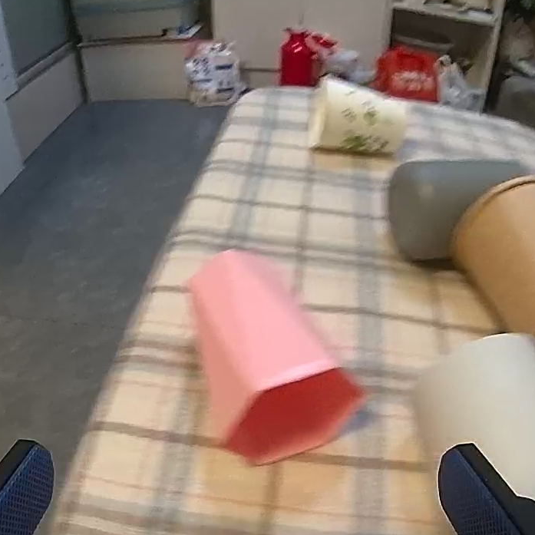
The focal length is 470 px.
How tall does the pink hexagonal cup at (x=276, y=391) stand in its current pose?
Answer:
61 millimeters.
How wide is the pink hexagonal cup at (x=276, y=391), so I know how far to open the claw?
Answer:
54 millimeters.
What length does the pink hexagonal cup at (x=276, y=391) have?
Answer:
106 millimeters.
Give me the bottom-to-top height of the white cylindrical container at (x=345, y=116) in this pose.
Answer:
65 millimeters.
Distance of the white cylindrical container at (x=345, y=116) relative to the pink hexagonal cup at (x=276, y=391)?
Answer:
302 millimeters.
